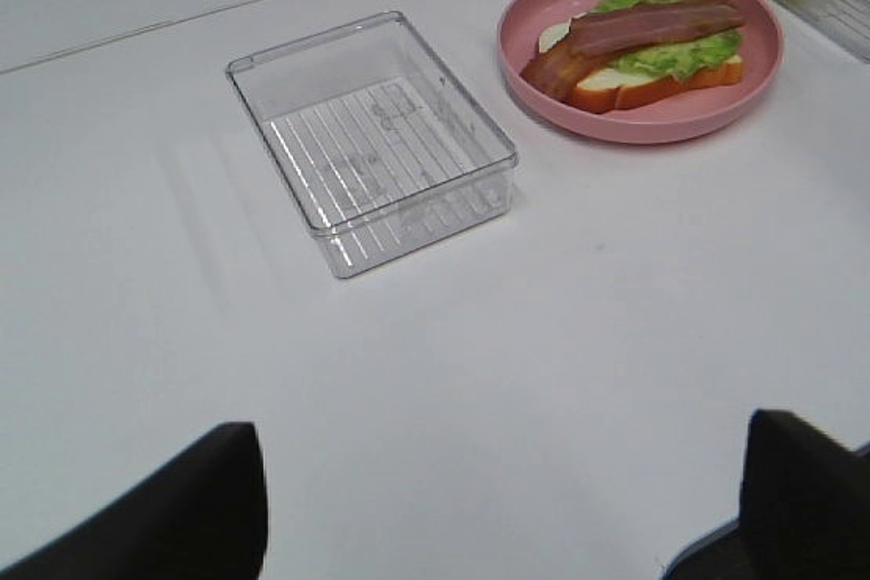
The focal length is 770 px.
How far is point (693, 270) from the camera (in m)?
0.464
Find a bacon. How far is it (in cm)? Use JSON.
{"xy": [687, 19], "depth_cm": 56.8}
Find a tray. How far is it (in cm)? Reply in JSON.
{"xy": [392, 160], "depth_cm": 53.8}
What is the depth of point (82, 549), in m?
0.082
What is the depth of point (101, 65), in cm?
62.7
